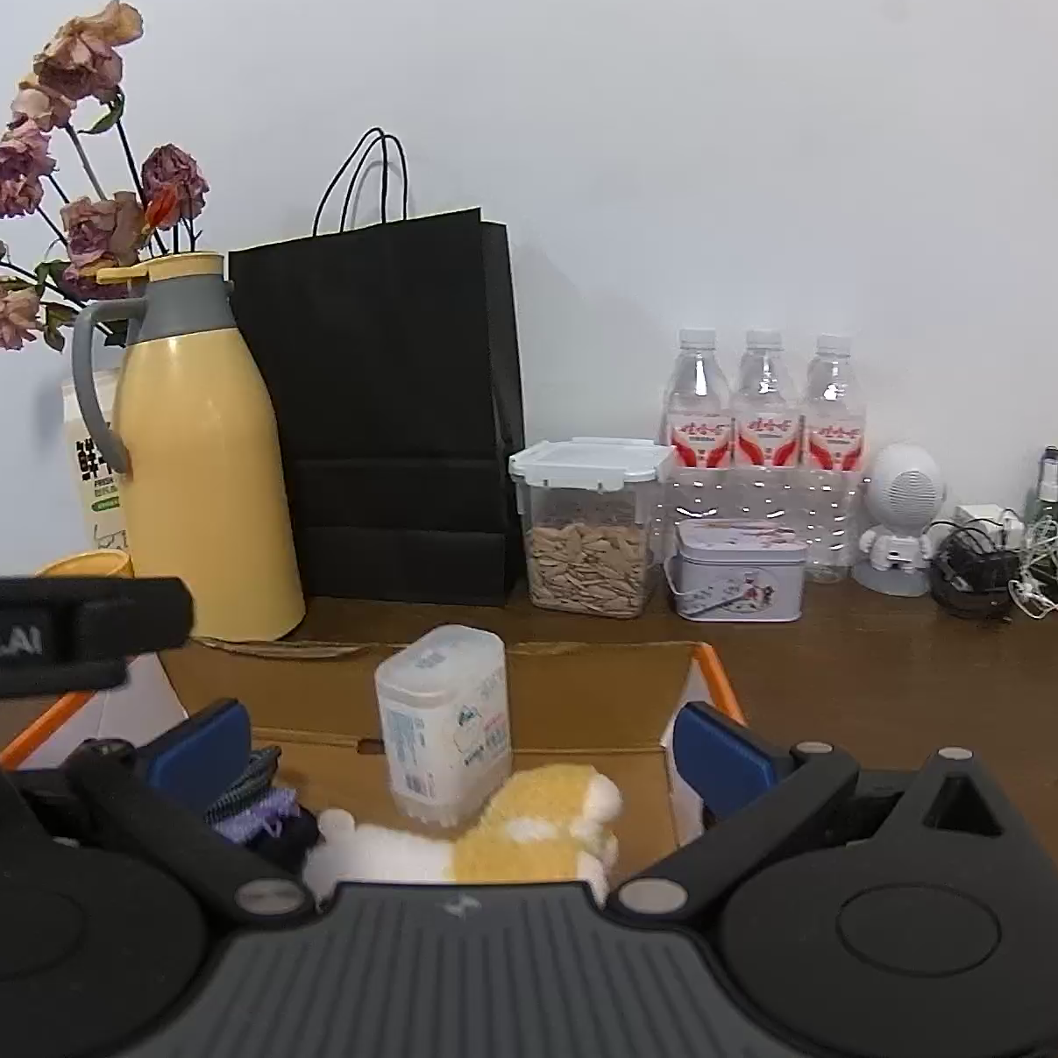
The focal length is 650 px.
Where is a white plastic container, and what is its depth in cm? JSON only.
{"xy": [445, 727], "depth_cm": 28.0}
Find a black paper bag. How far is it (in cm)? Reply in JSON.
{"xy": [382, 336], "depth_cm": 51.4}
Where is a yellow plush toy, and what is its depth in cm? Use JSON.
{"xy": [543, 826], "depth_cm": 22.5}
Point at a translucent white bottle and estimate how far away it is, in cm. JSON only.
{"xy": [693, 427], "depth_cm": 53.0}
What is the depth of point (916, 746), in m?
0.31
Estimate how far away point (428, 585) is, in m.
0.56
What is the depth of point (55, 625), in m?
0.10
